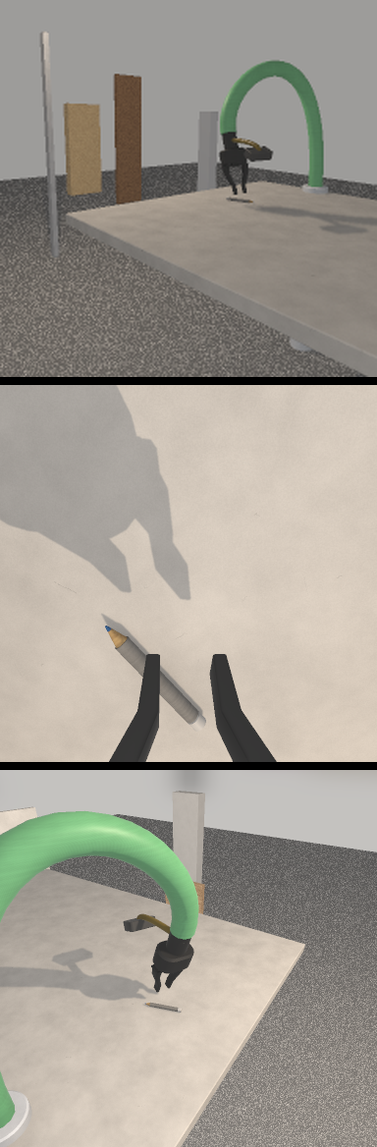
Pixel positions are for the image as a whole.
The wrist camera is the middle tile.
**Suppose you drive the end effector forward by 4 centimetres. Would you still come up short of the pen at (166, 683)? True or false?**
False

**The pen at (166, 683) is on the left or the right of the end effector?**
Left, I think.

